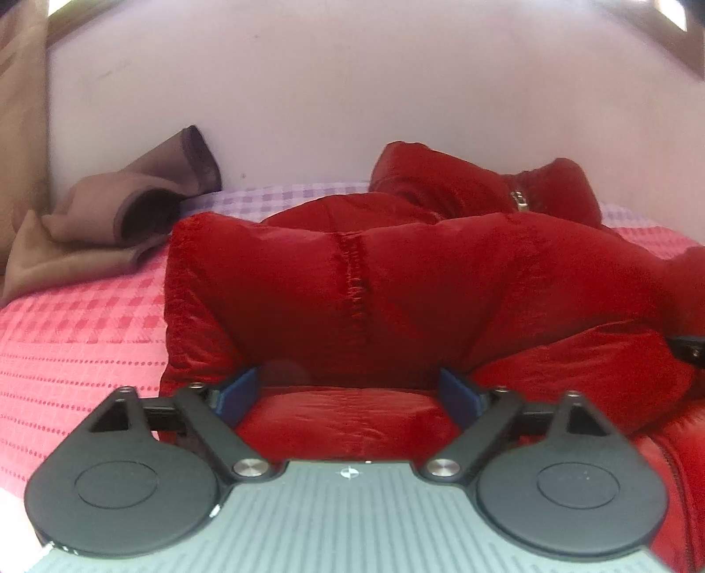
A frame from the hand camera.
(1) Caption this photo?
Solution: Gripper facing a red puffy garment
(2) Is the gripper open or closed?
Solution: The gripper is open, with its two fingers apart.
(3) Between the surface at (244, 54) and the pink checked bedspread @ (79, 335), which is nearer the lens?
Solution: The pink checked bedspread @ (79, 335).
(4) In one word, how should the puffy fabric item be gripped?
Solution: Gently
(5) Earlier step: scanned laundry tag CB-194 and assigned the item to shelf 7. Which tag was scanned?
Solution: Laundry tag CB-194
